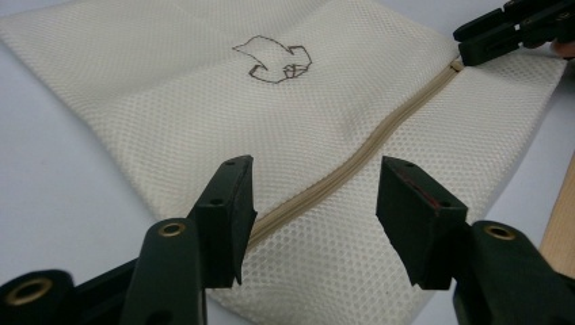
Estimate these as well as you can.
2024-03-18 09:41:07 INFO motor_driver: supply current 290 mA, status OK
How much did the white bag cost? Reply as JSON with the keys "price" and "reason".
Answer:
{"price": null, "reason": "The photo doesn't show what the bag cost, so I can't tell."}
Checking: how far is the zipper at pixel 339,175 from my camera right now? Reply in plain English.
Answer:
The distance between the lens and the zipper at pixel 339,175 is 18.6 cm.
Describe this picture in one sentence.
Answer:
A white mesh bag with a beige zipper and a dark stitched outline lies on a pale surface, with black gripper parts reaching in from the edges.
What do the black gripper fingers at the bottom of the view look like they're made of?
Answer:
They look like they're made of black plastic.
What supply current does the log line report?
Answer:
290 mA
